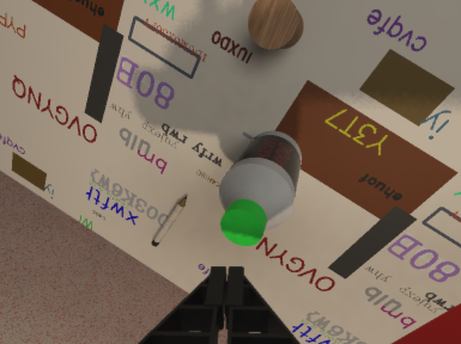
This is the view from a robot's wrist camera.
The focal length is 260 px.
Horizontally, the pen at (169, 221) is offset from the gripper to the left.
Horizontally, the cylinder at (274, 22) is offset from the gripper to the right.
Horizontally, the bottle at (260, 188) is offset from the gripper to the right.
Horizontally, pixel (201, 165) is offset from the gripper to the left.
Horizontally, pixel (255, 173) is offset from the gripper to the right.
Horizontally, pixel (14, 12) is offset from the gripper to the left.
